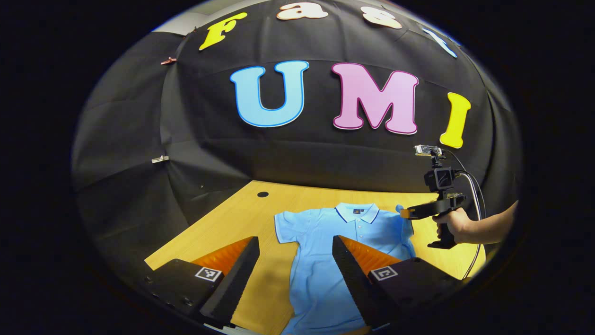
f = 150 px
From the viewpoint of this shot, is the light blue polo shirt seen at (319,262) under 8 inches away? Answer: no
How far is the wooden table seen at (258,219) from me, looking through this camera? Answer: Somewhere near 19.4 inches.
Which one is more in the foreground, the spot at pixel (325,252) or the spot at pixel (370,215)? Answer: It looks like the spot at pixel (325,252) is nearer.
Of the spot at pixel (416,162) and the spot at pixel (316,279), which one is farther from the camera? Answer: The spot at pixel (416,162) is further away.
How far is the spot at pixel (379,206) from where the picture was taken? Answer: It's about 20.5 inches away.
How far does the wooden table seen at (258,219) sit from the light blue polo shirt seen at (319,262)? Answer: Somewhere around 10.9 inches.
